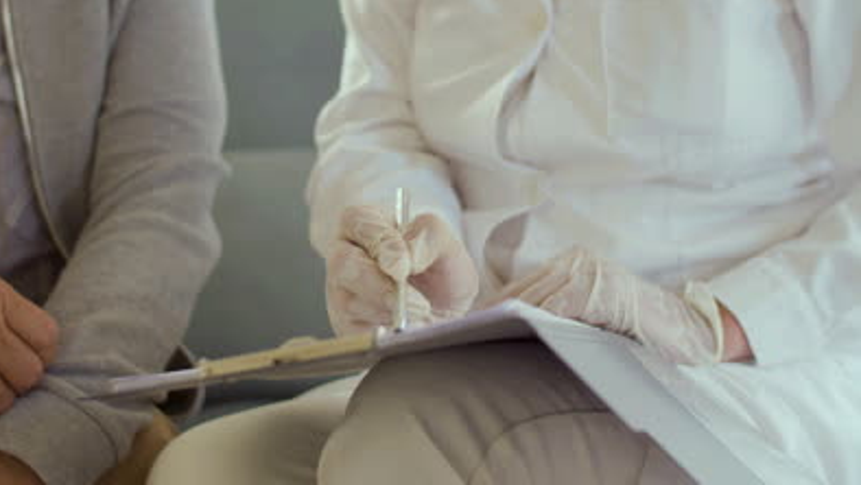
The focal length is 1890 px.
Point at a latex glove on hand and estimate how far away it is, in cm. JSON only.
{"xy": [628, 306], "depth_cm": 140.6}
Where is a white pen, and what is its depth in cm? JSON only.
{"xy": [400, 285], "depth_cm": 136.1}
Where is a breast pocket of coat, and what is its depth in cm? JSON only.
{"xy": [702, 55], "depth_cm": 150.5}
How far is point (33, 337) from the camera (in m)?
1.474
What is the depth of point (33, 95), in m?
1.622
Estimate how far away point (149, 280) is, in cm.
157.4
